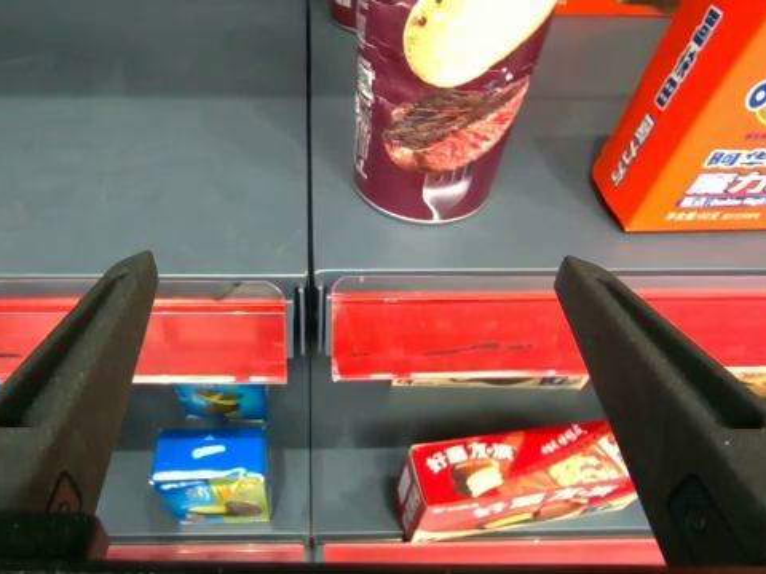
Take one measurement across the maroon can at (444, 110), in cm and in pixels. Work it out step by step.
Physical size ≈ 6.3 cm
Endpoints: (357, 110), (518, 111)
Size in pixels = sqrt((518 - 357)^2 + (111 - 110)^2) = 161 px
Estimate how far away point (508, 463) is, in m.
0.470
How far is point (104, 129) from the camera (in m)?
0.280
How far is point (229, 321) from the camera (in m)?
0.220
